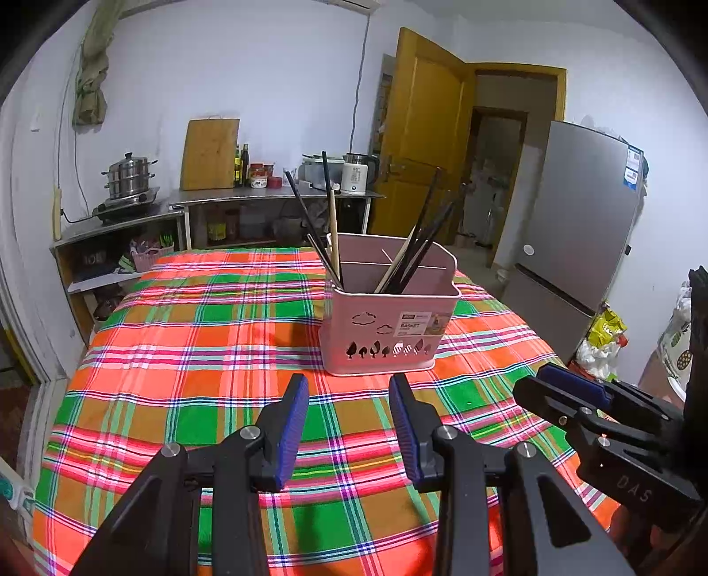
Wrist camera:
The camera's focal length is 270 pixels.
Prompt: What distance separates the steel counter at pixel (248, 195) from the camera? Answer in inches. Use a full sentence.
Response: The range from the camera to the steel counter at pixel (248, 195) is 45.8 in.

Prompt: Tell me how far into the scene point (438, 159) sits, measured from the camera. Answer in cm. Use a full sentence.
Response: The estimated depth of point (438, 159) from the camera is 170.7 cm.

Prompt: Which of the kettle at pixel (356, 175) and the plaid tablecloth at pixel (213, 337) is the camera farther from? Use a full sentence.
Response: Between the kettle at pixel (356, 175) and the plaid tablecloth at pixel (213, 337), the greater distance from the camera belongs to the kettle.

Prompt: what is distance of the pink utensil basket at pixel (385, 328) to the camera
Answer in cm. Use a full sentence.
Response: The range from the camera to the pink utensil basket at pixel (385, 328) is 29.4 cm.

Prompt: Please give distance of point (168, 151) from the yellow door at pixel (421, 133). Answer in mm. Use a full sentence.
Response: Point (168, 151) and the yellow door at pixel (421, 133) sit about 1606 mm from each other.

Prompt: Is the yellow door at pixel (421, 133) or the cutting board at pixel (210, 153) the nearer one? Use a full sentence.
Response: In the comparison between the yellow door at pixel (421, 133) and the cutting board at pixel (210, 153), the closer to the camera is the cutting board.

